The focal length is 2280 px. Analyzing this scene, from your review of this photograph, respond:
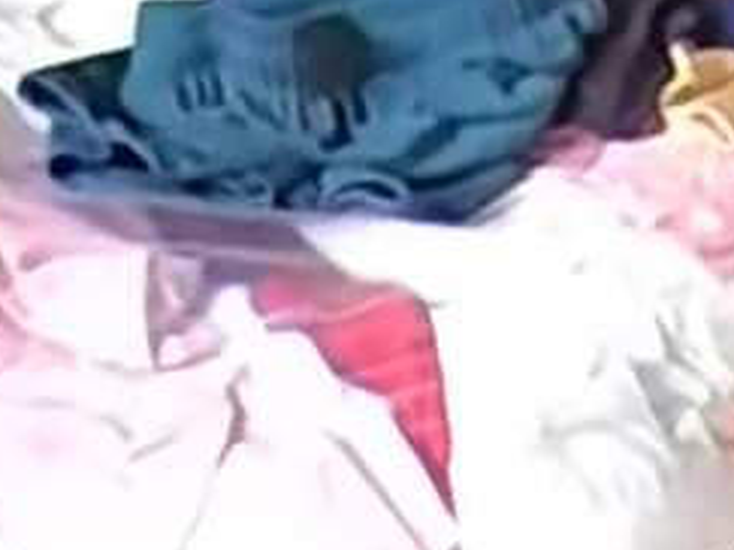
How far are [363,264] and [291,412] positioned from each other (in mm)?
107

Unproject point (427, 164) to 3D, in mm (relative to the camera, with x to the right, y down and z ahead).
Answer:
(27, -50, 1039)

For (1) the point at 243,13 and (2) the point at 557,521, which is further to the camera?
(1) the point at 243,13

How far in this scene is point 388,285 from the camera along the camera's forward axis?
98.1cm

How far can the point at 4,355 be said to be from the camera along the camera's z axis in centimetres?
91.3

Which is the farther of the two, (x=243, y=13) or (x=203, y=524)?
(x=243, y=13)

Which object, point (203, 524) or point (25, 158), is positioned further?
point (25, 158)

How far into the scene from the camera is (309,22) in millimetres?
1059

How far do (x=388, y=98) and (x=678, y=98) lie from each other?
14.7 cm

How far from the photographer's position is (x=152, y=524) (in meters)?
0.871

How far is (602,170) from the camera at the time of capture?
1068 mm

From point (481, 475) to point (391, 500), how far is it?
40mm

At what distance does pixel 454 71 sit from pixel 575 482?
227 mm

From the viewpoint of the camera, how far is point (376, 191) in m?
1.017

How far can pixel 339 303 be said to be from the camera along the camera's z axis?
95.5 centimetres

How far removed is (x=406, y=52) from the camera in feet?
3.492

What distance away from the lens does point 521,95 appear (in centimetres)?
106.6

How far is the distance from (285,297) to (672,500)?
0.182 m

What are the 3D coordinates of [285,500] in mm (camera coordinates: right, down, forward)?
(-32, 88, 886)

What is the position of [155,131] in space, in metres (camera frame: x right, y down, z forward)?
(-0.094, -0.064, 1.011)

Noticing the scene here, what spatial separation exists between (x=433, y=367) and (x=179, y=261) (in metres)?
0.114
